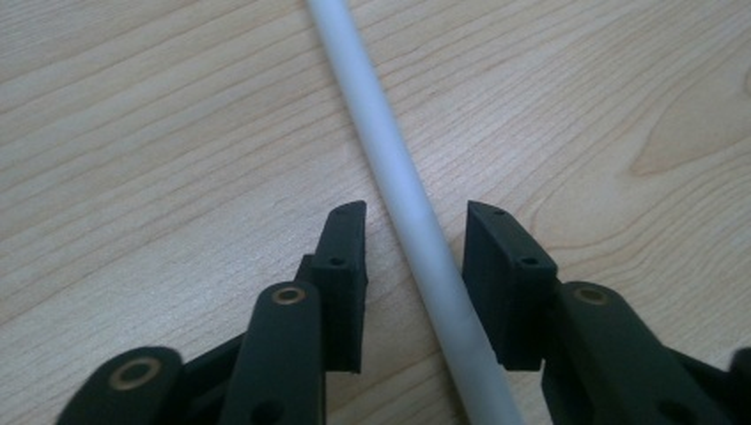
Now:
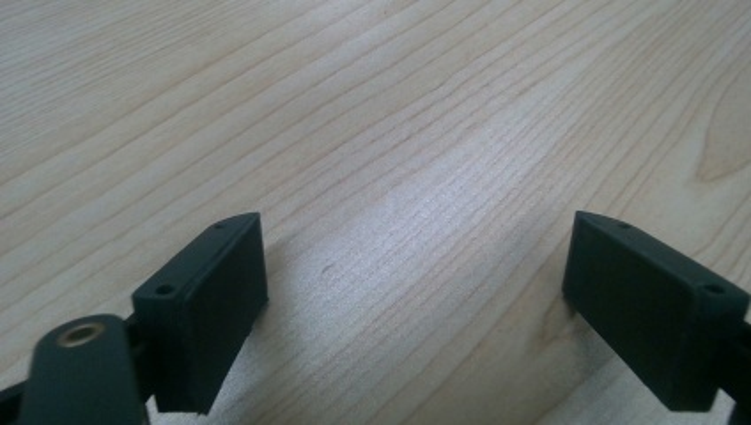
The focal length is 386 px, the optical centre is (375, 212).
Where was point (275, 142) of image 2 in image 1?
[251, 82]
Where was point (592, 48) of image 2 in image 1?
[567, 34]
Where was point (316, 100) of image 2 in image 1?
[295, 47]
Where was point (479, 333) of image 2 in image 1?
[400, 276]
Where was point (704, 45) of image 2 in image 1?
[674, 47]
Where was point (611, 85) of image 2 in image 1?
[576, 73]
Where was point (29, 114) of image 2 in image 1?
[27, 21]
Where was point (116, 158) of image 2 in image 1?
[105, 75]
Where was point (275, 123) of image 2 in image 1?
[254, 63]
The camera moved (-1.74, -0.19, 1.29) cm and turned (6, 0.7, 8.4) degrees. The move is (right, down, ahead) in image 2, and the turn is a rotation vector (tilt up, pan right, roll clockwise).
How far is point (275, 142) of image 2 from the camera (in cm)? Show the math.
Same point in image 1: (251, 82)
Lens distortion: small
Corrected for the turn = (251, 82) rotated by (-6, -0.7, -8.4) degrees = (235, 144)
Shift in x = 235 − 275 = -40 px
Pixels from centre = 235 − 375 = -140 px
Depth = (focal length × move right − pixels from centre × move ahead) / shift = (386 × (-1.74) − (-140) × 1.29) / (-40) = (-671.64 − (-180.6)) / (-40) = -491.04 / (-40) = 12.3 cm
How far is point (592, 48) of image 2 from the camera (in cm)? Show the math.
Same point in image 1: (567, 34)
Lens distortion: small
Corrected for the turn = (567, 34) rotated by (-6, -0.7, -8.4) degrees = (529, 58)
Shift in x = 529 − 592 = -63 px
Pixels from centre = 529 − 375 = 154 px
Depth = (focal length × move right − pixels from centre × move ahead) / shift = (386 × (-1.74) − 154 × 1.29) / (-63) = (-671.64 − 198.66) / (-63) = -870.3 / (-63) = 13.8 cm
